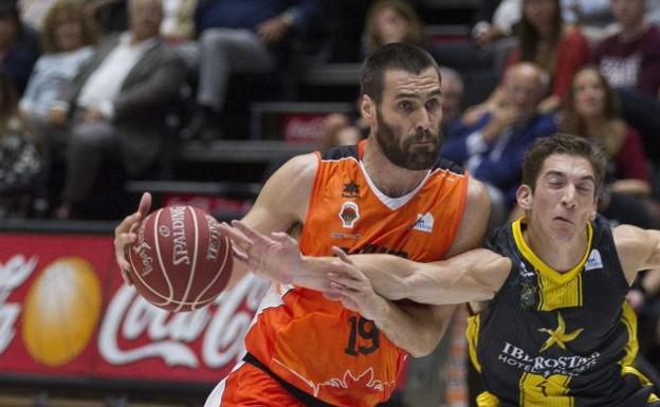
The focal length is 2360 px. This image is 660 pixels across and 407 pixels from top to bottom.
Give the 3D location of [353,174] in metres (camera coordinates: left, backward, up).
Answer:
(-0.09, -9.00, 0.11)

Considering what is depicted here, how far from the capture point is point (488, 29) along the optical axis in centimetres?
1764

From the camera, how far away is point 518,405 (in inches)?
361

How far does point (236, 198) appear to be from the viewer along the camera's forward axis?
16578 mm

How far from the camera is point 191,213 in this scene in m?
8.65

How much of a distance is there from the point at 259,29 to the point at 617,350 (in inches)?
388

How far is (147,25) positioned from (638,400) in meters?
9.23

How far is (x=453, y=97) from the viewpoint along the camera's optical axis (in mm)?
15852

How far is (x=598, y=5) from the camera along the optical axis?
17641 mm

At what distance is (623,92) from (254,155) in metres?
4.00

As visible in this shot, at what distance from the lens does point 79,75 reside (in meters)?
18.4

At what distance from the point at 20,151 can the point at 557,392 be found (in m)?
8.87

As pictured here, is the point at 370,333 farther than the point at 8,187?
No

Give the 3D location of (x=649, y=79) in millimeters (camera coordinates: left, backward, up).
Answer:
(-2165, -15961, 838)

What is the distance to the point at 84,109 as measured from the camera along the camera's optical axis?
18000 mm

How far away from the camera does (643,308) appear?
1310 cm

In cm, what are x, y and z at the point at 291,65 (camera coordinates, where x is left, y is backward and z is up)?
(32, -1958, 115)

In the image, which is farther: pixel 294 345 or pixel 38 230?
pixel 38 230

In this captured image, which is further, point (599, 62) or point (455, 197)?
point (599, 62)

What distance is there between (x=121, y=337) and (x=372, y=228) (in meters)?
6.26

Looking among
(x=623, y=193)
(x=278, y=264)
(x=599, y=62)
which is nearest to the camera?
(x=278, y=264)

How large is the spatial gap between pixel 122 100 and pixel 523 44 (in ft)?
10.5

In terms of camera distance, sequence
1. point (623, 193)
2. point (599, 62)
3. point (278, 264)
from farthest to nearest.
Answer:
1. point (599, 62)
2. point (623, 193)
3. point (278, 264)
